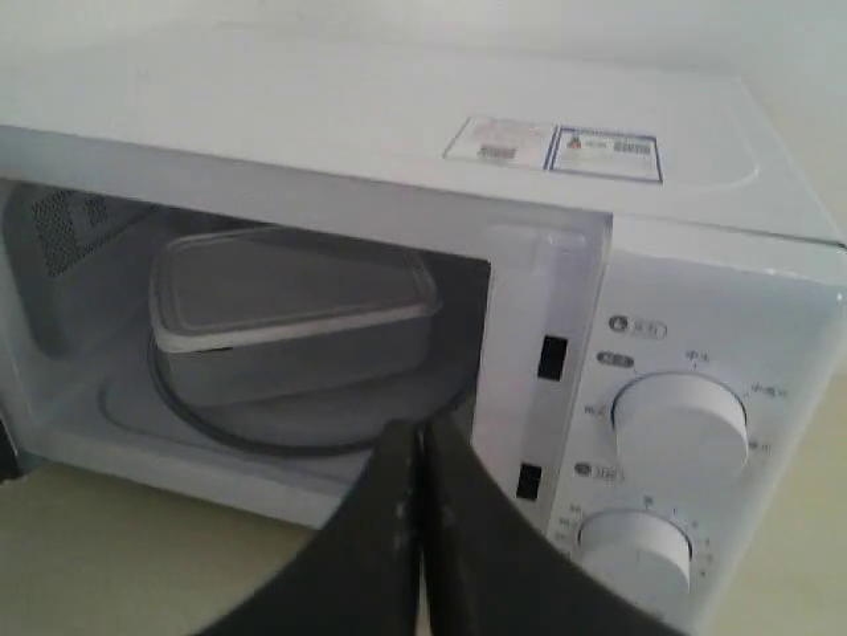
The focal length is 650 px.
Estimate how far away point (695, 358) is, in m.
0.23
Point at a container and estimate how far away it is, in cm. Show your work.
Position in the image: (269, 312)
Opposite edges: (152, 328), (435, 288)
Span in the image = sqrt((435 - 152)^2 + (328 - 288)^2) = 286 px
Physical span: about 18.5 cm
Depth = focal length * physical span / span in the image = 650 * 18.5 / 286 = 42.0 cm
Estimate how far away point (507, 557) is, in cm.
7.4
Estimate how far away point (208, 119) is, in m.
0.33
